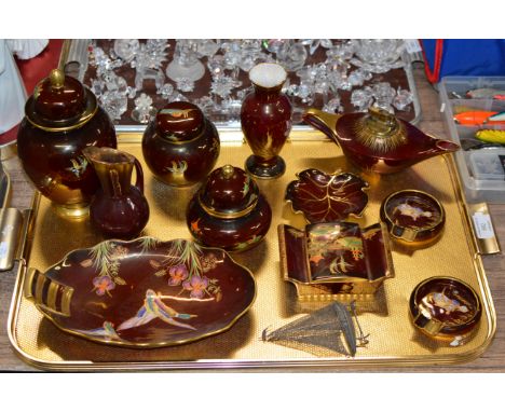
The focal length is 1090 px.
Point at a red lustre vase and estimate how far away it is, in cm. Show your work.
Pixel: (63, 141)
Edges: (59, 70), (67, 217)
Span in the image = √((67 − 59)² + (217 − 70)²) = 147 px
Real span ≈ 19.1 cm
Depth = focal length × real span / span in the image = 1090 × 19.1 / 147 = 141.6 cm
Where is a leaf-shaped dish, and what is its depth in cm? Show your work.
Pixel: (144, 291)
Edges: (25, 293), (254, 291)
Span in the image = √((254 − 25)² + (293 − 291)²) = 229 px
Real span ≈ 29.9 cm
Depth = focal length × real span / span in the image = 1090 × 29.9 / 229 = 142.3 cm
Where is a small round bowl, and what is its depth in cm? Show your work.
Pixel: (445, 307)
Edges: (410, 301), (480, 314)
Span in the image = √((480 − 410)² + (314 − 301)²) = 71 px
Real span ≈ 9.3 cm
Depth = focal length × real span / span in the image = 1090 × 9.3 / 71 = 142.8 cm
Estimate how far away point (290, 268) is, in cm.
143.0
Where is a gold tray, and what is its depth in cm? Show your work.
Pixel: (268, 278)
Edges: (13, 300), (479, 257)
Span in the image = √((479 − 13)² + (300 − 257)²) = 468 px
Real span ≈ 61.9 cm
Depth = focal length × real span / span in the image = 1090 × 61.9 / 468 = 144.2 cm
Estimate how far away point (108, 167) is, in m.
1.37
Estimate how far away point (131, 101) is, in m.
1.70
